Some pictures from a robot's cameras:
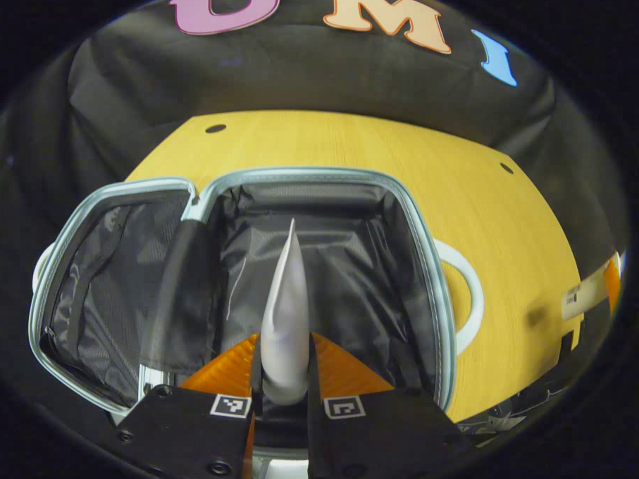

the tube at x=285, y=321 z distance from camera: 10.1cm
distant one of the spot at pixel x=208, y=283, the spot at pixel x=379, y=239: the spot at pixel x=379, y=239
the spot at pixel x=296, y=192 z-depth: 24.7cm
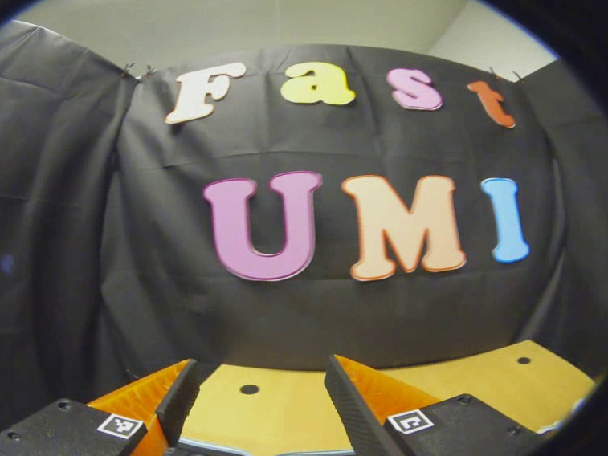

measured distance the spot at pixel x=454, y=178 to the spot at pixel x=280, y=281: 61.6cm
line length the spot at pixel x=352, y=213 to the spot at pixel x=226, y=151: 40.8cm
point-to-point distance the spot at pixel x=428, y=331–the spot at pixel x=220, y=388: 61.6cm
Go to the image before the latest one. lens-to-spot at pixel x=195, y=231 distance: 18.8cm
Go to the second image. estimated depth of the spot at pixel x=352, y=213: 66.0cm
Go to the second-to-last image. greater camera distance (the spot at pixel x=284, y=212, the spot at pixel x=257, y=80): the spot at pixel x=257, y=80
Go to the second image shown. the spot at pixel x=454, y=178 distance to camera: 66.2cm
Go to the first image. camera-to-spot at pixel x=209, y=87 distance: 42.7cm
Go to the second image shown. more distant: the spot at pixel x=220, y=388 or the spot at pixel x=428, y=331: the spot at pixel x=428, y=331
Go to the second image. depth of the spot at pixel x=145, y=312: 67.3cm
